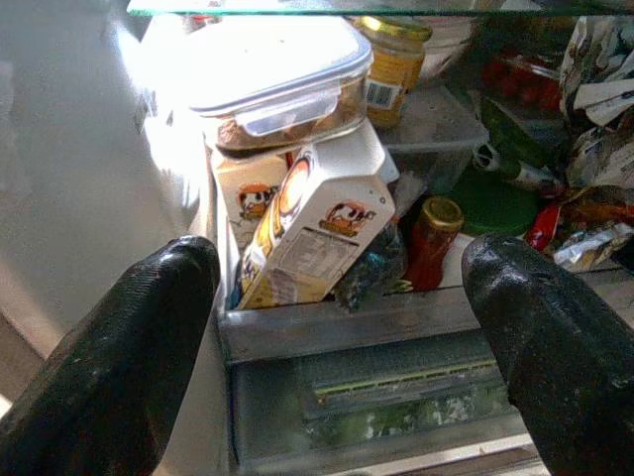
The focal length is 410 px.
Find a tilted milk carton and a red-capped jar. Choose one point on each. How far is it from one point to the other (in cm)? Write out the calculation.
Tilted milk carton: pixel (318, 222), depth: about 31.1 cm
Red-capped jar: pixel (433, 239), depth: about 36.3 cm
Difference across the image: about 10.4 cm
Depth difference = 36.3 - 31.1 = 5.2 cm
Distance = sqrt(difference across the image^2 + depth difference^2) = sqrt(10.4^2 + 5.2^2) = 11.6 cm
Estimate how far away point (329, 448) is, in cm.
40.7
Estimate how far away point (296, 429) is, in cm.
41.6
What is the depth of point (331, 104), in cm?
27.9
